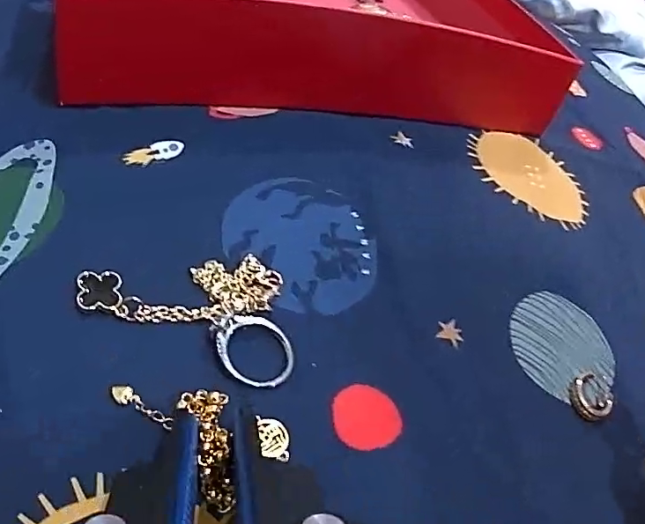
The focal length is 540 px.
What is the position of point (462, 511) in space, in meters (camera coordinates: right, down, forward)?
(0.040, 0.065, 0.130)

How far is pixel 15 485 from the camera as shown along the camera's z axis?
99mm

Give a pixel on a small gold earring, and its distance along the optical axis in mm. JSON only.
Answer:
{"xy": [592, 397], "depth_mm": 169}

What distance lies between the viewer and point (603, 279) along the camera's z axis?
212 millimetres

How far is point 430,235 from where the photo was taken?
0.193 metres

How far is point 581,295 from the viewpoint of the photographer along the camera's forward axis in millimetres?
201

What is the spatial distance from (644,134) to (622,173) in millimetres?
107

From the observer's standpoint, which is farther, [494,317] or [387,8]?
[387,8]

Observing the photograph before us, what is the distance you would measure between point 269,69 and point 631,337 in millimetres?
180

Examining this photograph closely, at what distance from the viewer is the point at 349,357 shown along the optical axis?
15.1 cm

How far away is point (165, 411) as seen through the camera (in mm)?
124

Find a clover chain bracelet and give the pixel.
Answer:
(99, 292)

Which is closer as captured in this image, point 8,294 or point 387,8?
point 8,294

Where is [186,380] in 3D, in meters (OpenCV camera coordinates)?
(-0.034, 0.030, 0.131)

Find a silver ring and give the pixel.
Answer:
[257, 350]

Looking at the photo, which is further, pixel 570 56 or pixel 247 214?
pixel 570 56

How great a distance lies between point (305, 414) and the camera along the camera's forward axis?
0.135 m

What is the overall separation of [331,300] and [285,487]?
0.078 metres

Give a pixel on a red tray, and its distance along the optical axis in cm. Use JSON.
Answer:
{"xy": [301, 63], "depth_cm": 20.1}

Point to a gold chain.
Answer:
[213, 460]

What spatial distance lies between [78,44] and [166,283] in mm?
94

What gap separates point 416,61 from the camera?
0.214m
